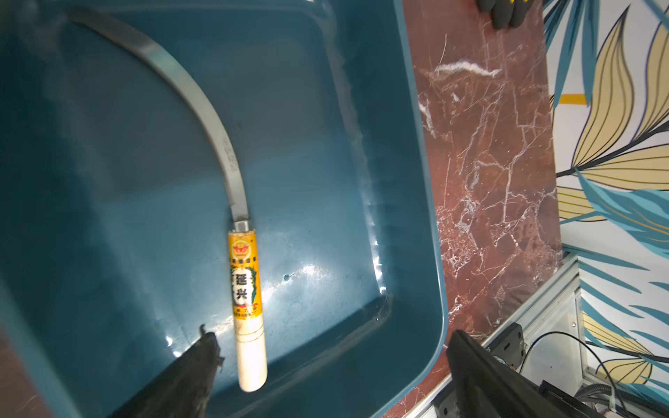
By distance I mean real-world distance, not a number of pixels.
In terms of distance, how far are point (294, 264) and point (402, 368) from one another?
0.136m

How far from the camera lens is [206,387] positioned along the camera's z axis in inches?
3.39

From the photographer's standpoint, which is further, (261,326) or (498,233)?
(498,233)

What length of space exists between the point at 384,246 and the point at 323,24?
21.1 centimetres

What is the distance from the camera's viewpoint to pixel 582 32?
368 millimetres

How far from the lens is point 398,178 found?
21.9 centimetres

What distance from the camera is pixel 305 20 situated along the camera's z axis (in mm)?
207

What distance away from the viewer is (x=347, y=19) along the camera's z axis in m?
0.206

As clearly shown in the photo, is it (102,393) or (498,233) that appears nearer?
(102,393)

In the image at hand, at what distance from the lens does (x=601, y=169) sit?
40.5 centimetres

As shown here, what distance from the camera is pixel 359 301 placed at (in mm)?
258

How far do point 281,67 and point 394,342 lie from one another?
0.268 metres

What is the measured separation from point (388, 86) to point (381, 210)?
0.366 feet

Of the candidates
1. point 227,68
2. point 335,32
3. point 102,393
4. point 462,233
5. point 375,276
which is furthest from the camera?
point 462,233

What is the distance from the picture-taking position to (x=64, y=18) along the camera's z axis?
0.472ft

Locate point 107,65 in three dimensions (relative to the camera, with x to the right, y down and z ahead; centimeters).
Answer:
(-15.1, -8.9, 15.6)

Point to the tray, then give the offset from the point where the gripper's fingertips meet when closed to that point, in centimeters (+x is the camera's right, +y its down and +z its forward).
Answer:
[398, 216], offset (6.3, -4.3, 13.8)

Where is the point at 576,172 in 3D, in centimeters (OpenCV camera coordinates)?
(45.1, -6.3, 43.5)
